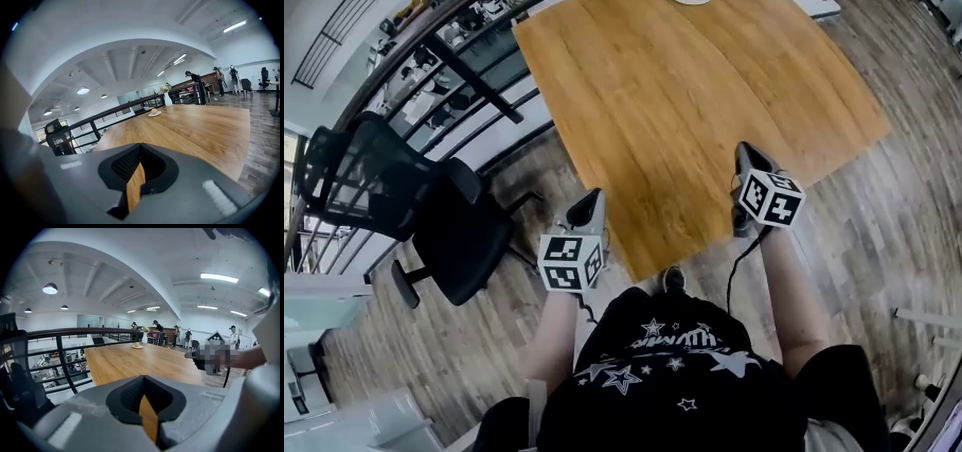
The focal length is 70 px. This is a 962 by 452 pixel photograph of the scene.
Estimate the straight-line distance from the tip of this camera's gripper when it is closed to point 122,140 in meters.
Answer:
0.366

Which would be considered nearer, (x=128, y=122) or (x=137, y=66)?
(x=128, y=122)

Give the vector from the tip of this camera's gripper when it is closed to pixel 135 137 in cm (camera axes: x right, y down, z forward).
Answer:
(-3.2, 12.1, 30.6)

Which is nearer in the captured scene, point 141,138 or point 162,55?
point 141,138

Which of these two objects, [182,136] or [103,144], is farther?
[103,144]

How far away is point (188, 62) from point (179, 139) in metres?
5.779

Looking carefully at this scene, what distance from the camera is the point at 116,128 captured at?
27.80 inches

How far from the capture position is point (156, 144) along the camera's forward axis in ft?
0.956

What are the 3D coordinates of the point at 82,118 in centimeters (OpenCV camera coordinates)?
(-553.6, 70.3, 498.1)

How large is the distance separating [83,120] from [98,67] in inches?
157.39

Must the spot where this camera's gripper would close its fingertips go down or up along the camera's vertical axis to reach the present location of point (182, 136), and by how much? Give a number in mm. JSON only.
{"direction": "down", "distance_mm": 69}

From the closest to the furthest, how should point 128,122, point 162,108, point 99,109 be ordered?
point 128,122
point 162,108
point 99,109

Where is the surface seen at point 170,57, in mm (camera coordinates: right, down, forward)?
(2131, -3839, 3800)

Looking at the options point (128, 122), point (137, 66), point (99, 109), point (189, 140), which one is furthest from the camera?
point (99, 109)

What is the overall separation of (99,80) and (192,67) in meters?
7.162

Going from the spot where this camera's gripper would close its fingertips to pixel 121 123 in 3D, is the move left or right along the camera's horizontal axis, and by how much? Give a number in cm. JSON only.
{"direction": "left", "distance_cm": 26.3}

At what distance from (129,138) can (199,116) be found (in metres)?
0.502

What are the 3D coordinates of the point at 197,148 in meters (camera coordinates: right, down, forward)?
(0.209, 0.137, 0.178)

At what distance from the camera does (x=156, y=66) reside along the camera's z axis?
5035 mm

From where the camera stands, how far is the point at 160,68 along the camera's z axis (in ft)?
17.652

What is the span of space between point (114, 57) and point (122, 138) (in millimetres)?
4347

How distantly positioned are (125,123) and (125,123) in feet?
0.079

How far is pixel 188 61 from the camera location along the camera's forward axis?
3.426m

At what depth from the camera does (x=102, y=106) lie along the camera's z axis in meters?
5.707

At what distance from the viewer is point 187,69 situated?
12.380 ft

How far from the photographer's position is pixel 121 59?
11.080ft

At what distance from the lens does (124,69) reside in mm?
4703
